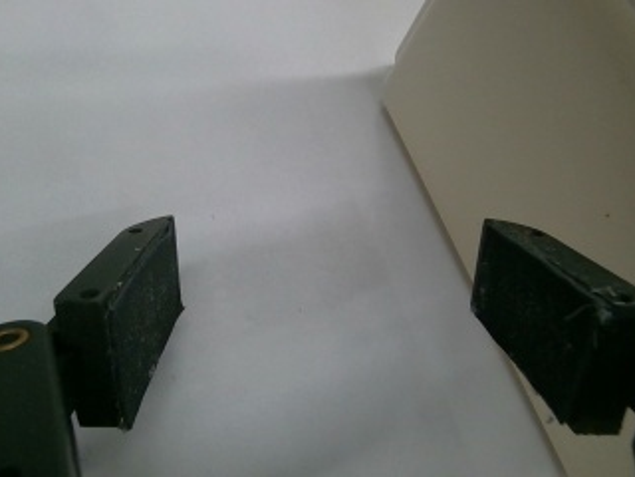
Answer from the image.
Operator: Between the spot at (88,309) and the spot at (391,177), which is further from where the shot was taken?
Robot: spot at (391,177)
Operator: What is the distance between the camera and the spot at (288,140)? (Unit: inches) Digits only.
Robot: 6.4
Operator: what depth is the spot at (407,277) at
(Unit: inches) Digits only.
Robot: 6.2
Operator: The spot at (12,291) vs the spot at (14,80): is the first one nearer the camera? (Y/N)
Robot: Y.
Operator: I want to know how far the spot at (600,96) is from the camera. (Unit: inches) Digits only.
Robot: 4.2
